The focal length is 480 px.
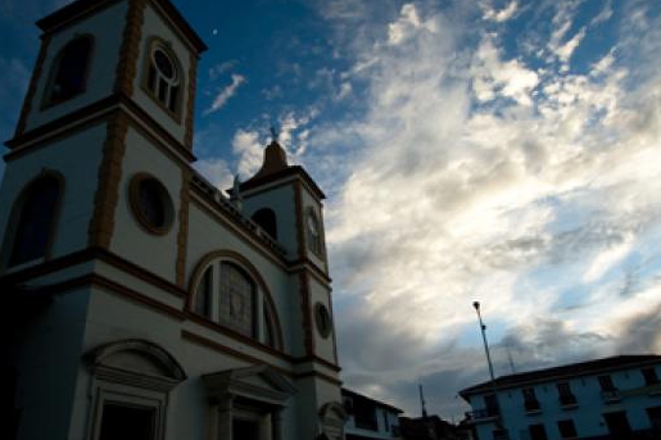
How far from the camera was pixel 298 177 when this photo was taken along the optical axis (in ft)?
81.9

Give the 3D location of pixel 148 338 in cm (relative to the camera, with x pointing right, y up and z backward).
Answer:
(-461, -299, -1192)

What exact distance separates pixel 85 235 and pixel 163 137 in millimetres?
4454

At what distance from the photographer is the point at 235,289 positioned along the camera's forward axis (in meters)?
18.2

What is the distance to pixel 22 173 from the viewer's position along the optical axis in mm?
14250

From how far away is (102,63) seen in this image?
1518 cm

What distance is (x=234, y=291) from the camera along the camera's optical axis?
1804cm

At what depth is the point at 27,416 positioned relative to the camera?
32.7ft

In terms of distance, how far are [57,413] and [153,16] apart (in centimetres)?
1328

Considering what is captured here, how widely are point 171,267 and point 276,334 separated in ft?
24.9

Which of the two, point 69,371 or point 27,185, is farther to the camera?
point 27,185

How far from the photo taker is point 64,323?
35.0 feet

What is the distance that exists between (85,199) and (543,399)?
140 feet

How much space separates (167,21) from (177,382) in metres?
12.8

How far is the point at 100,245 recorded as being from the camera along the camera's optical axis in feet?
37.3

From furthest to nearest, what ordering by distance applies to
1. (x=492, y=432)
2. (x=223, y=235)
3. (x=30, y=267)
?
1. (x=492, y=432)
2. (x=223, y=235)
3. (x=30, y=267)

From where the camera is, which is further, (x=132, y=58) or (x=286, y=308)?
(x=286, y=308)

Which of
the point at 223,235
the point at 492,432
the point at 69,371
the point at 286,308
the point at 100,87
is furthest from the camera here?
the point at 492,432

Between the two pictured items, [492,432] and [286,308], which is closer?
[286,308]

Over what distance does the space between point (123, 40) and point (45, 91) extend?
325cm

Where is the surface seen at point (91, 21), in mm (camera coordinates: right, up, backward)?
(-8216, 6814, -16611)

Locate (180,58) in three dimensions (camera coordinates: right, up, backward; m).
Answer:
(-5.58, 5.97, -17.87)

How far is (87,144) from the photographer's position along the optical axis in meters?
13.5
